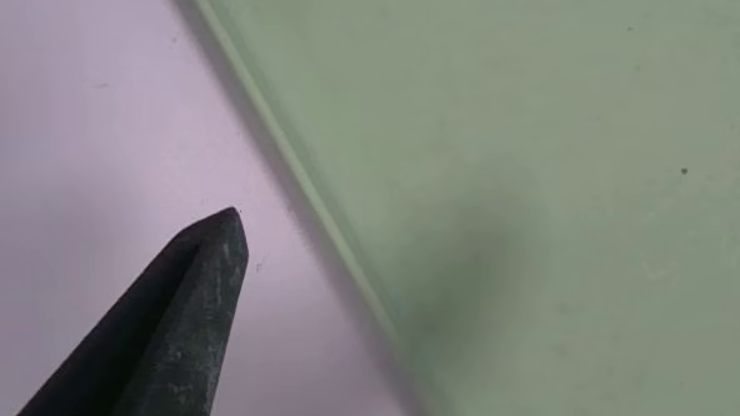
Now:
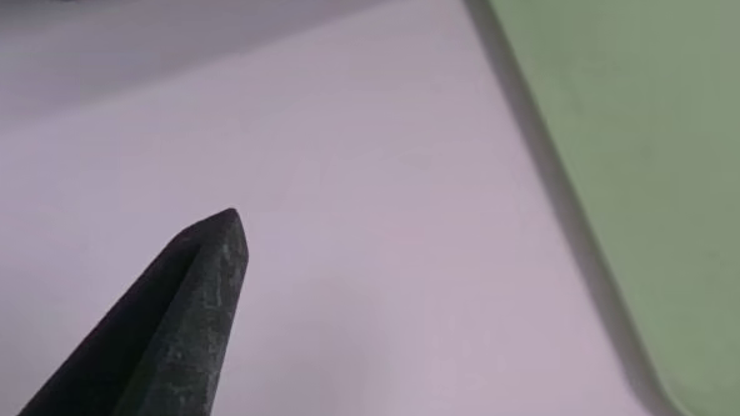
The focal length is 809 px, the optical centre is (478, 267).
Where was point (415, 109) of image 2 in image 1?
[80, 129]
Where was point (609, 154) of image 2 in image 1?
[394, 162]
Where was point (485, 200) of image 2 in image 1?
hidden
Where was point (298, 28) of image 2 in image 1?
out of view
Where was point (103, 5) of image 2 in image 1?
out of view
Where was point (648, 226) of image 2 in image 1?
[465, 272]
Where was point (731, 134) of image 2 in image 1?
[581, 100]
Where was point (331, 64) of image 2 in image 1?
out of view
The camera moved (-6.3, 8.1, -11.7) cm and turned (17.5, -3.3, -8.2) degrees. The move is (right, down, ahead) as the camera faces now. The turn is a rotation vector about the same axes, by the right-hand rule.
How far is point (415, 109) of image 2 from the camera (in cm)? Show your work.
Match in image 1: (80, 129)
Lens distortion: small
Without the rotation = (80, 129) rotated by (-17.5, 3.3, 8.2) degrees = (147, 328)
Parallax in x = 147 - 415 = -268 px
Pixels from centre = 147 - 478 = -331 px
Depth = (focal length · move right - pixels from centre · move ahead) / parallax = (809 · (-6.3) - (-331) · (-11.7)) / (-268) = (-5096.7 - 3872.7) / (-268) = -8969.4 / (-268) = 33.5 cm
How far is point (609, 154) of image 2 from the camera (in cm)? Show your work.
Match in image 1: (394, 162)
Lens distortion: small
Without the rotation = (394, 162) rotated by (-17.5, 3.3, 8.2) degrees = (439, 403)
Parallax in y = 403 - 154 = 249 px
Pixels from centre = 403 - 267 = 136 px
Depth = (focal length · move down - pixels from centre · move ahead) / parallax = (809 · 8.1 - 136 · (-11.7)) / 249 = (6552.9 - (-1591.2)) / 249 = 8144.1 / 249 = 32.7 cm
